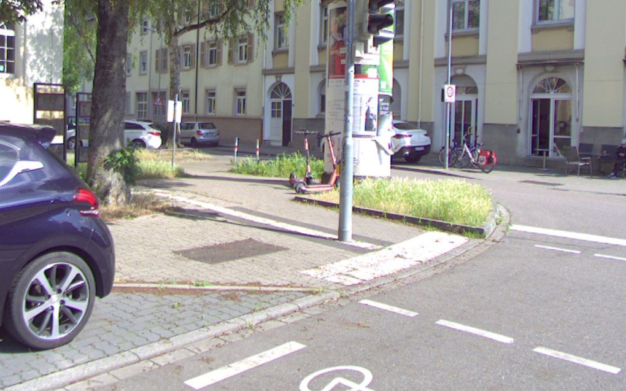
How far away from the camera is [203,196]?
34.0ft

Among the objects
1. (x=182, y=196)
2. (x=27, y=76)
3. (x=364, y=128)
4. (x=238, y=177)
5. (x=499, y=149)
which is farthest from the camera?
(x=499, y=149)

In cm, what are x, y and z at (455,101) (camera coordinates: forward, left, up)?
(2745, -598, 395)

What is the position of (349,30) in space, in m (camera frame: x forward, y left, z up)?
(7.61, -0.45, 1.97)

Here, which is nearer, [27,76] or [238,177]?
[238,177]

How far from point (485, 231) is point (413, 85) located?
785 inches

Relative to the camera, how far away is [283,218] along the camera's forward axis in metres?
8.88

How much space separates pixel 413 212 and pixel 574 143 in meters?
16.4

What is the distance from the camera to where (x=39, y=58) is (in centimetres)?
1914

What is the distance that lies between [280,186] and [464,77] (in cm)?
1648

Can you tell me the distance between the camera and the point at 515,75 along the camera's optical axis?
2523cm

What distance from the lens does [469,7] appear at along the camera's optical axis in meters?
26.6

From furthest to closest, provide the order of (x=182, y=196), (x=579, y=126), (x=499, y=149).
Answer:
(x=499, y=149)
(x=579, y=126)
(x=182, y=196)

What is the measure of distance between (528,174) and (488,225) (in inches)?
538

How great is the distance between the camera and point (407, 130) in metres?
24.0

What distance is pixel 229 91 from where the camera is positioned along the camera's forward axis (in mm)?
37734

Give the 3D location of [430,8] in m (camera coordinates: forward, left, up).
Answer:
(27.24, -5.06, 7.85)

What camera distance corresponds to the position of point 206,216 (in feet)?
28.4

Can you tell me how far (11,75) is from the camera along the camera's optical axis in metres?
18.8

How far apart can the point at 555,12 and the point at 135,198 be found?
22.4 metres

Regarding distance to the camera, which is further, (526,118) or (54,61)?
(526,118)

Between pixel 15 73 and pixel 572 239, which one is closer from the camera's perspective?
pixel 572 239

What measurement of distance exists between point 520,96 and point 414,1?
6.23m
